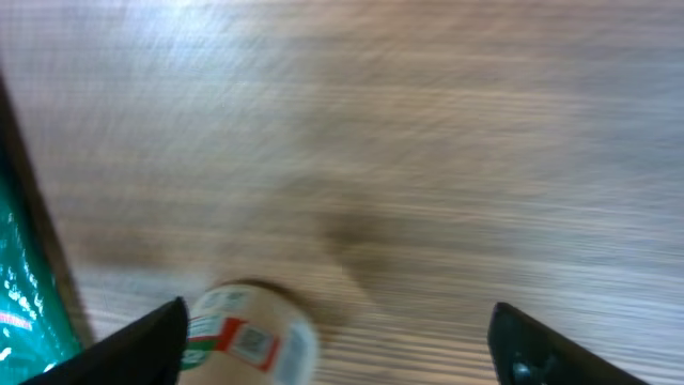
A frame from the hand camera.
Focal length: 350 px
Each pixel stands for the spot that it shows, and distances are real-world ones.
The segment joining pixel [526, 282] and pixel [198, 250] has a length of 14.4 centimetres.
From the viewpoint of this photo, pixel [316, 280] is 15.7 centimetres away.
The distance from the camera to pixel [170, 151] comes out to 14.3 centimetres.
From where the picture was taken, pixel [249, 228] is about 15.2 centimetres away.
